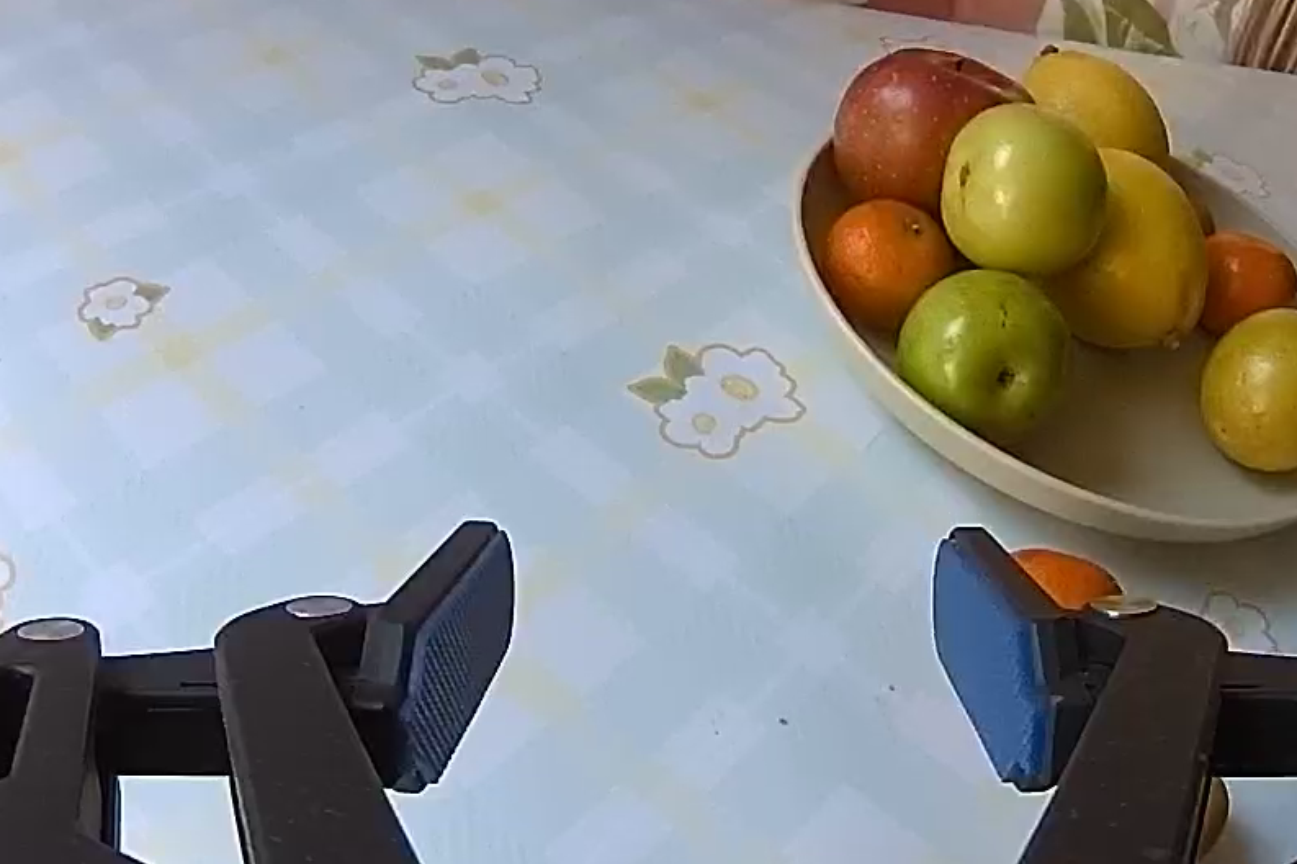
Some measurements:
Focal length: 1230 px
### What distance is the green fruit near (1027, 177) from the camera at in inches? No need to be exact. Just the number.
12

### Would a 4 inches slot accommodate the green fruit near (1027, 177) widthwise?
Yes.

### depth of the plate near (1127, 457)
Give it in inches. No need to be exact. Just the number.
12

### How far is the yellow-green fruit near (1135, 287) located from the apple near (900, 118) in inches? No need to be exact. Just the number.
3

